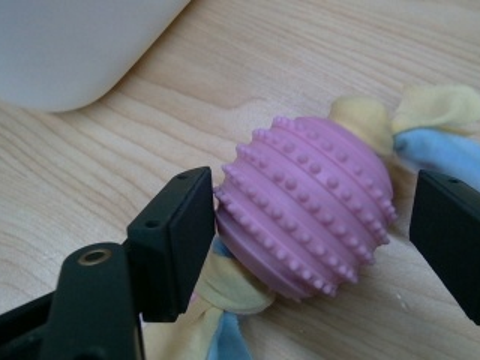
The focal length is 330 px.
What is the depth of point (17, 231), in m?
0.14
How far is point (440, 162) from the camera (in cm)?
9.7
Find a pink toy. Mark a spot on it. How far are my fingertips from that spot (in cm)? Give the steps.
Where the fingertips would meet: pixel (311, 198), depth ≈ 11.2 cm
Pink toy: pixel (305, 215), depth ≈ 8.0 cm
Ahead = object depth - fingertip depth = 8.0 - 11.2 = -3.2 cm
Right of the fingertips ≈ -0.4 cm
Down from the fingertips ≈ 0.2 cm
Straight-line distance = √(ahead² + right² + down²) = √((-3.2)² + (-0.4)² + 0.2²) = 3.2 cm
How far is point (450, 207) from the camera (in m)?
0.08
